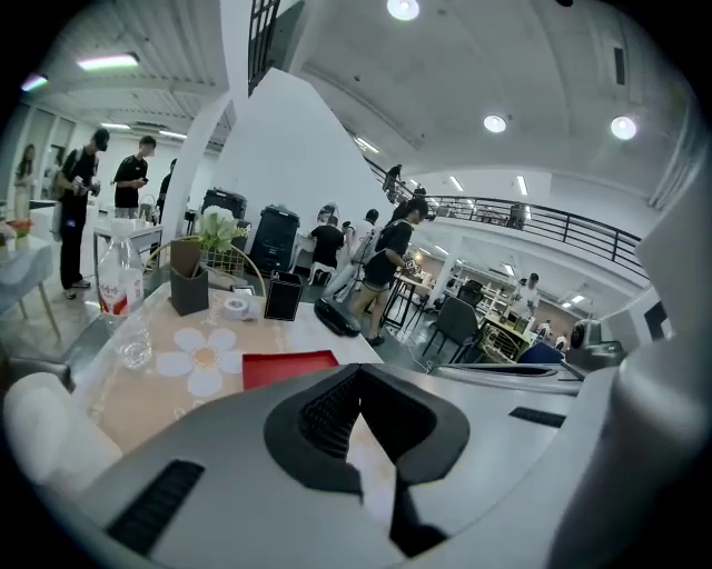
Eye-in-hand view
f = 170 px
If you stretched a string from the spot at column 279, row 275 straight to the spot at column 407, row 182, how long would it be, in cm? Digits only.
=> 688.0
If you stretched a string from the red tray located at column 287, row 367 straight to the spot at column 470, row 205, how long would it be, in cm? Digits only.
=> 583.7
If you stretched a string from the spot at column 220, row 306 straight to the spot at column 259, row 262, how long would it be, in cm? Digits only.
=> 215.1
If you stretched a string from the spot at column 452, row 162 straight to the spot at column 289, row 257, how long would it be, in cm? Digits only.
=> 568.4
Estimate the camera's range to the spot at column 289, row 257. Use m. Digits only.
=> 2.468
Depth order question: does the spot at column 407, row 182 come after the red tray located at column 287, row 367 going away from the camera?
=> yes
